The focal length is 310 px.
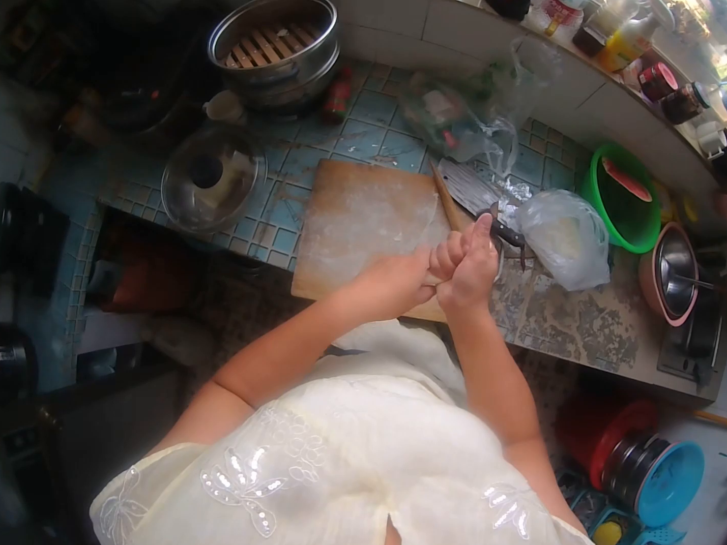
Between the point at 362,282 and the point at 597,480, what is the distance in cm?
149.5

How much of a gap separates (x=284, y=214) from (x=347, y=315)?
1.326 feet

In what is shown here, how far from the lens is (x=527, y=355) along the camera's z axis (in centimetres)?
134.4

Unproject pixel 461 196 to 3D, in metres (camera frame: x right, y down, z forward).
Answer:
(0.205, -0.160, 0.622)

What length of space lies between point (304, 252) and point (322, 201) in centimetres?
11.1

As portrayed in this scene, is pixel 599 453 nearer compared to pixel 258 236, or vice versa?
pixel 258 236

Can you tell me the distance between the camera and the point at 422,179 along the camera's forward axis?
630 millimetres

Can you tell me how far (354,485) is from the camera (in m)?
0.174

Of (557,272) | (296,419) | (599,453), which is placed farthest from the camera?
(599,453)

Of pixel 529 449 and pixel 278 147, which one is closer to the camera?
pixel 529 449

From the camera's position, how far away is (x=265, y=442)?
0.189 meters

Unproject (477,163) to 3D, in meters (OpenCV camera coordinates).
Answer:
(0.264, -0.256, 0.668)

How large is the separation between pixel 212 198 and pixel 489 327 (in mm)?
618

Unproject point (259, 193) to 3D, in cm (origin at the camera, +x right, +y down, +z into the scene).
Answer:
(-23.2, -17.6, 65.5)

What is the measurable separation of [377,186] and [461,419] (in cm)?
50.0

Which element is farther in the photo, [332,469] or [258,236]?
[258,236]

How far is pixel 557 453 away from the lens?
1.219 m

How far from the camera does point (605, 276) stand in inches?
20.65

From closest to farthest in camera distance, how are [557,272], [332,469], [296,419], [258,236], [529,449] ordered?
[332,469]
[296,419]
[529,449]
[557,272]
[258,236]

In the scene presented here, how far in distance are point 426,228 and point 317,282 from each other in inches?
9.64

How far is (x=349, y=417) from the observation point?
0.223 meters

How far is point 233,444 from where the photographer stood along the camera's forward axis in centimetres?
18.3

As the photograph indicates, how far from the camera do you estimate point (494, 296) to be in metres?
0.637
